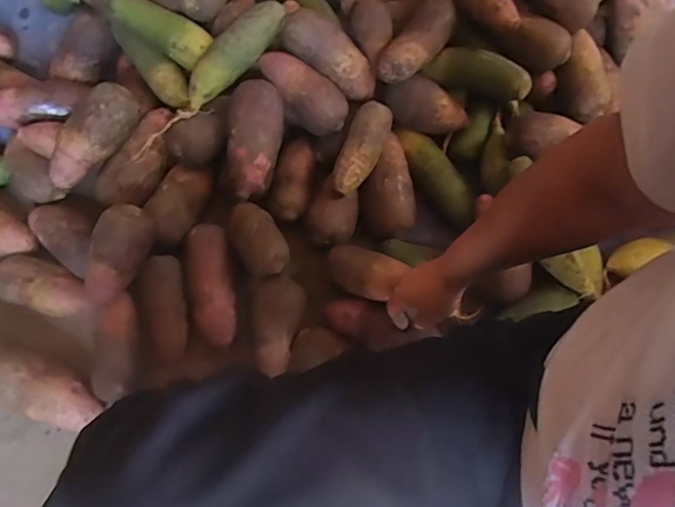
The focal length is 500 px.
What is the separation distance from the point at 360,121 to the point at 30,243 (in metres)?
0.519

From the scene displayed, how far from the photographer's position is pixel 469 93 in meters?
0.768

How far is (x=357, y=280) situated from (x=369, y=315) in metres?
0.051

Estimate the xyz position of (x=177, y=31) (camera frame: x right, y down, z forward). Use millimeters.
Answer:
(-233, -323, 723)

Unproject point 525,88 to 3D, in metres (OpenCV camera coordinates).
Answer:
(0.267, -0.234, 0.706)

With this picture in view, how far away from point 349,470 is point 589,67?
71.7 cm

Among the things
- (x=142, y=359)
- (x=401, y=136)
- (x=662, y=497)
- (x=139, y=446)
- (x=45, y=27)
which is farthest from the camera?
(x=45, y=27)

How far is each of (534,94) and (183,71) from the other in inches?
21.65

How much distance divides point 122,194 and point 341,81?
36.2 cm

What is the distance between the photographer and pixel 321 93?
0.709 meters

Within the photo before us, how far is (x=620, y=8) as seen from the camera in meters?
0.785

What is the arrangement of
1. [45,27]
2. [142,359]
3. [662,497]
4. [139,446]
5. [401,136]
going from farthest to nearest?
[45,27], [401,136], [142,359], [139,446], [662,497]

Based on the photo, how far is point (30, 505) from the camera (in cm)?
66.5

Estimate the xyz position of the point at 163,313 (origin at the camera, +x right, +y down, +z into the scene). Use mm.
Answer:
(-246, 85, 704)

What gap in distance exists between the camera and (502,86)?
0.709 m

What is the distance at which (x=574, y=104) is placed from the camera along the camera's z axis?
776 mm

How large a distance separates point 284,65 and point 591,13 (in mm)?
465

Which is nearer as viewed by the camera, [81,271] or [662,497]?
[662,497]

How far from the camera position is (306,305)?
0.705 meters

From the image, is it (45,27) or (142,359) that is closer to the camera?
(142,359)

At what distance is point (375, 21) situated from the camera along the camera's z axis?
751mm

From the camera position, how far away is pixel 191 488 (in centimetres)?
24.5
